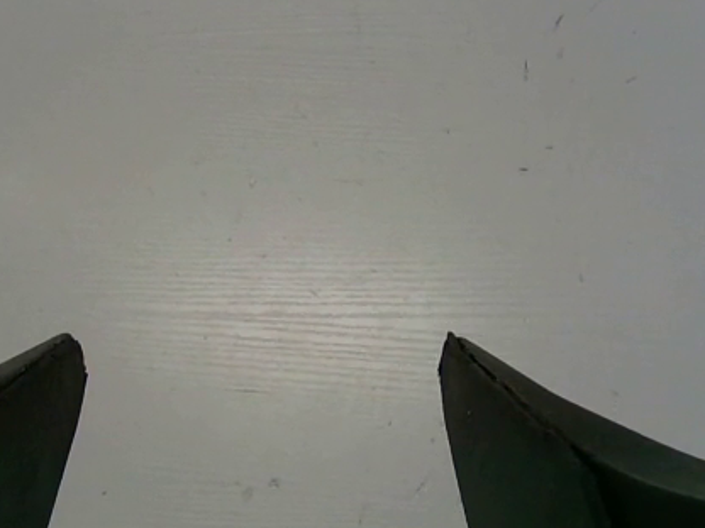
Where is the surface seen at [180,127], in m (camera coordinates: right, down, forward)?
(-0.112, -0.088, 0.424)

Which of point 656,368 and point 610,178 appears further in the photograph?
point 610,178

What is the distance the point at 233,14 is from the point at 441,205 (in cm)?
19.6

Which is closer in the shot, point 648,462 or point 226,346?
point 648,462

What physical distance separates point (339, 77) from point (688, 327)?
253 millimetres

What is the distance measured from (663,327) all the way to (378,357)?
157 mm

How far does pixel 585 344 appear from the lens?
378 millimetres

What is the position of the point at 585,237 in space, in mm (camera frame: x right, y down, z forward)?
(133, -15, 397)

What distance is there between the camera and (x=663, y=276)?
0.39 m

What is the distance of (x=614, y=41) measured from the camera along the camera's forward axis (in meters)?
0.44

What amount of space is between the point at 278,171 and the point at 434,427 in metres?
0.18

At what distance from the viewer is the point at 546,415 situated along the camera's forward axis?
10.1cm

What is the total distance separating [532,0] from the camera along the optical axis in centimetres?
44.7

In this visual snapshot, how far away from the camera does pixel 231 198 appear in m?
0.41

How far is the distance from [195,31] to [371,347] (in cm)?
24.6

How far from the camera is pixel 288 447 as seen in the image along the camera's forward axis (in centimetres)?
36.2

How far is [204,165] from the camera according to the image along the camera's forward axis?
1.363ft

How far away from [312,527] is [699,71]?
0.36 metres

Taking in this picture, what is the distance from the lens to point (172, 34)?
1.461ft

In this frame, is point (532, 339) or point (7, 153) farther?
point (7, 153)

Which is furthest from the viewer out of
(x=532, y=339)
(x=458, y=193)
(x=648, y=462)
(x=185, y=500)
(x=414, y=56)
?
(x=414, y=56)

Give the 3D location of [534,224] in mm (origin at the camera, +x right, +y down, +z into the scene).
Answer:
(106, -23, 400)

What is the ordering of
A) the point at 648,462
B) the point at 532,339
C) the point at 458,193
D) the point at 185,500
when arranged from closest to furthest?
the point at 648,462
the point at 185,500
the point at 532,339
the point at 458,193
